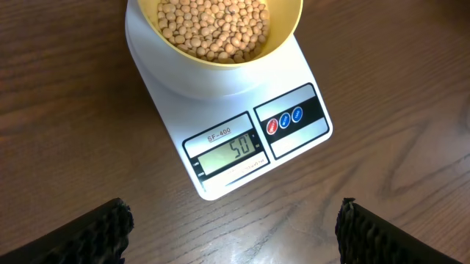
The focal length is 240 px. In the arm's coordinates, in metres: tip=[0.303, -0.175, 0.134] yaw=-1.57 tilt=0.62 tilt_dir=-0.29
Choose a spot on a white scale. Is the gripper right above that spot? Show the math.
White scale: at (219, 103)
Where the gripper would land: (208, 186)
Offset right in the image ≈ 0.008 m
Offset up in the image ≈ 0.077 m
Image right, in the arm's axes = (cos(yaw), sin(yaw)) = (cos(-1.57), sin(-1.57)) = (0.001, -1.000)
Image up, in the arm's axes = (-sin(yaw), cos(yaw)) = (1.000, 0.001)
Move = offset right × image right + offset up × image up = 0.008 × (0.001, -1.000) + 0.077 × (1.000, 0.001) = (0.077, -0.008) m
Target = tip + move = (0.303, -0.175) + (0.077, -0.008) = (0.380, -0.183) m
Distance to move = √(0.077² + (-0.008)²) = 0.077 m
Lined up (within 0.02 m)? 0.077 ≥ 0.02, so no
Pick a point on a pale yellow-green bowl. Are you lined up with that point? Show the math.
Pale yellow-green bowl: at (288, 33)
Where the gripper would land: (208, 186)
Offset right in the image ≈ 0.051 m
Offset up in the image ≈ 0.117 m
Image right, in the arm's axes = (cos(yaw), sin(yaw)) = (cos(-1.57), sin(-1.57)) = (0.001, -1.000)
Image up, in the arm's axes = (-sin(yaw), cos(yaw)) = (1.000, 0.001)
Move = offset right × image right + offset up × image up = 0.051 × (0.001, -1.000) + 0.117 × (1.000, 0.001) = (0.117, -0.051) m
Target = tip + move = (0.303, -0.175) + (0.117, -0.051) = (0.420, -0.226) m
Distance to move = √(0.117² + (-0.051)²) = 0.128 m
Lined up (within 0.02 m)? 0.128 ≥ 0.02, so no
